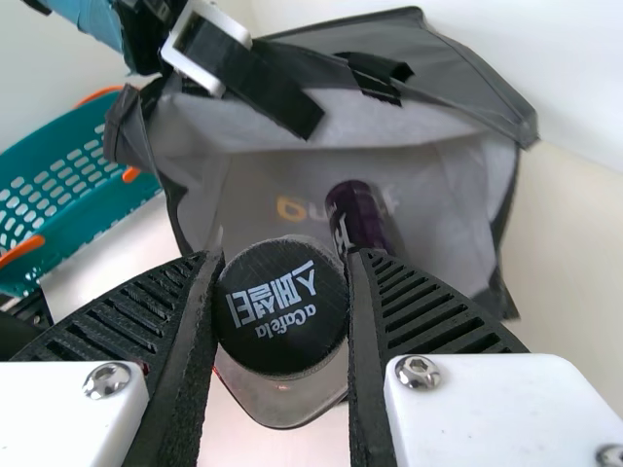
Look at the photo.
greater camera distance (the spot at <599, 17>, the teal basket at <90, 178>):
The teal basket at <90, 178>.
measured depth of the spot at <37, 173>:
66.2cm.
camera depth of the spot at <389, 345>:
7.9cm.
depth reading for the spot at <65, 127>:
65.1cm.
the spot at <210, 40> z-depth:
20.4cm.
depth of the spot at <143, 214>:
55.2cm.
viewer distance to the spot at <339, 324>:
10.1cm.
